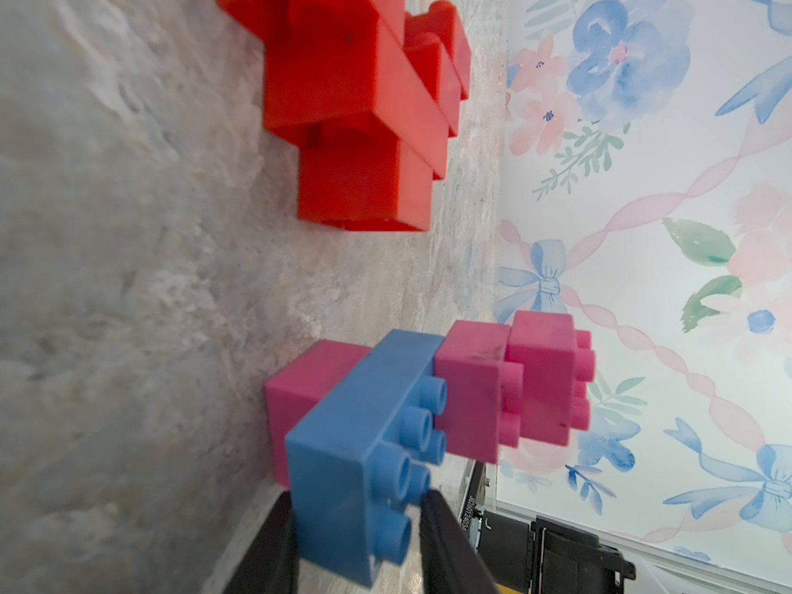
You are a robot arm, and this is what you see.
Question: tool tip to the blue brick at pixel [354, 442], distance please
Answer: around 3.0 centimetres

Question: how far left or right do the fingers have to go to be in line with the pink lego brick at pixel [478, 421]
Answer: 3.4 centimetres right

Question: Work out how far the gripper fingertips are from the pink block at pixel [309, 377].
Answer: around 3.2 centimetres

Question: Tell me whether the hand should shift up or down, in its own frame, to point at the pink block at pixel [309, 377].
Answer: up

